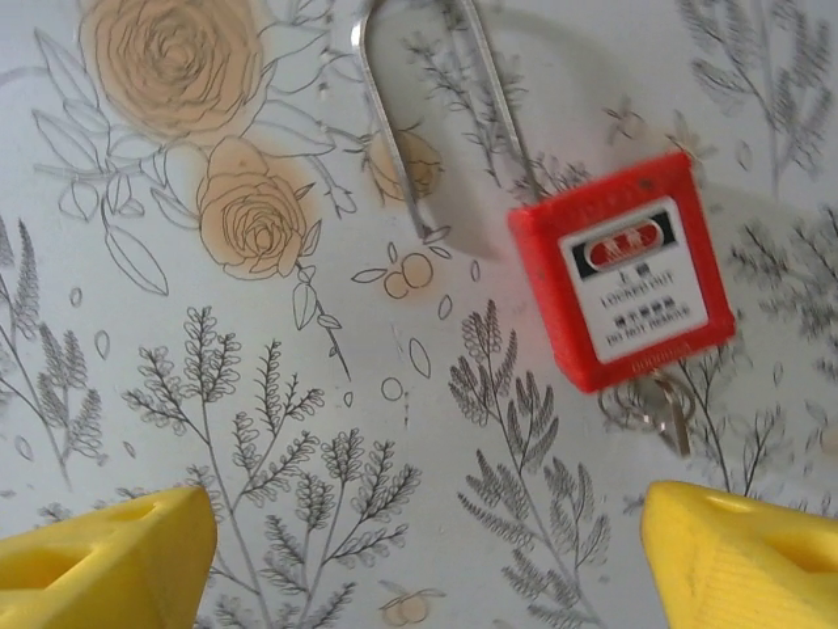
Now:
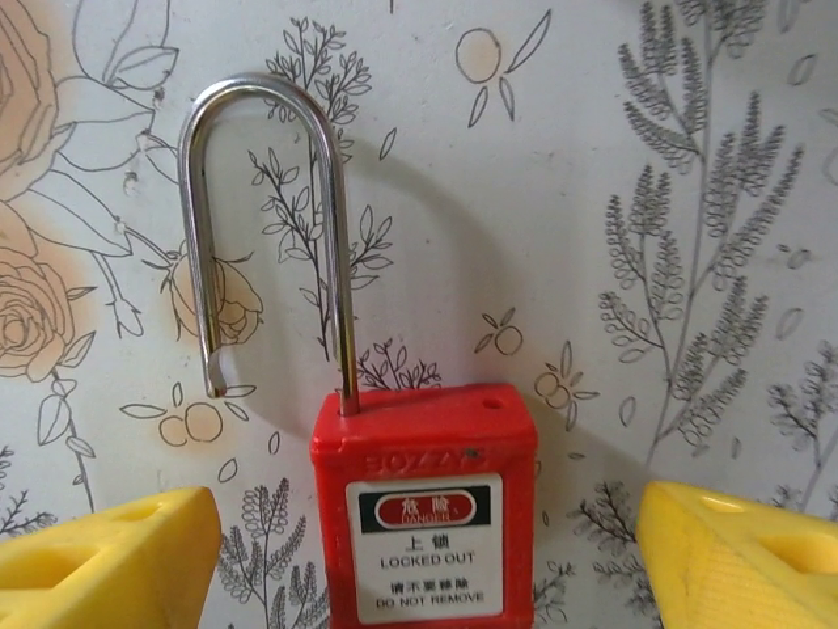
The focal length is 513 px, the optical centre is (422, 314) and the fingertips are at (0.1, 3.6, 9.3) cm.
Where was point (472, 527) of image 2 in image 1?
[663, 250]
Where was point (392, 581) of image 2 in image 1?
[615, 317]
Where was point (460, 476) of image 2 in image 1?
[642, 207]
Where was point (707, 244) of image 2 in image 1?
out of view
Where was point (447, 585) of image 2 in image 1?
[658, 307]
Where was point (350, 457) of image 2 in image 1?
[556, 216]
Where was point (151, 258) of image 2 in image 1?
[350, 146]
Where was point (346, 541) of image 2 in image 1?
[571, 292]
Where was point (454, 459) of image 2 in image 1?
[634, 193]
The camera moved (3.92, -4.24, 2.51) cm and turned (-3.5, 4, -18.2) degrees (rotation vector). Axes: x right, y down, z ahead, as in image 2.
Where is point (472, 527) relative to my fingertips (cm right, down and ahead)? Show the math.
Same point in image 1: (663, 250)
Lens distortion: small
With the camera's turn undone = (663, 250) rotated by (3.5, -4, 18.2) degrees = (635, 292)
Shift in y = 292 - 527 = -235 px
Pixels from centre = 292 - 314 = -22 px
Depth = (focal length × move down - pixels from centre × move ahead) / shift = (513 × (-4.24) - (-22) × 2.51) / (-235) = (-2175.12 - (-55.22)) / (-235) = -2119.9 / (-235) = 9.0 cm
Right of the camera = (x - centre x) × depth / focal length = (472 - 422) × 9.0 / 513 = 0.9 cm
Down from the camera = (y - centre y) × depth / focal length = (527 - 314) × 9.0 / 513 = 3.7 cm
Offset = (right, down, depth) - fingertips = (0.9, 3.7, 9.0) - (0.1, 3.6, 9.3) = (0.8, 0.1, -0.3) cm
Between the fingers? yes
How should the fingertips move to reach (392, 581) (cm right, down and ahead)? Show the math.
Same point in image 1: (615, 317)
Lens distortion: small
With the camera's turn undone = (615, 317) rotated by (3.5, -4, 18.2) degrees = (570, 340)
Shift in y = 340 - 581 = -241 px
Pixels from centre = 340 - 314 = 26 px
Depth = (focal length × move down - pixels from centre × move ahead) / shift = (513 × (-4.24) - 26 × 2.51) / (-241) = (-2175.12 - 65.26) / (-241) = -2240.38 / (-241) = 9.3 cm
Right of the camera = (x - centre x) × depth / focal length = (392 - 422) × 9.3 / 513 = -0.5 cm
Down from the camera = (y - centre y) × depth / focal length = (581 - 314) × 9.3 / 513 = 4.8 cm
Offset = (right, down, depth) - fingertips = (-0.5, 4.8, 9.3) - (0.1, 3.6, 9.3) = (-0.6, 1.2, 0.0) cm
Between the fingers? maybe
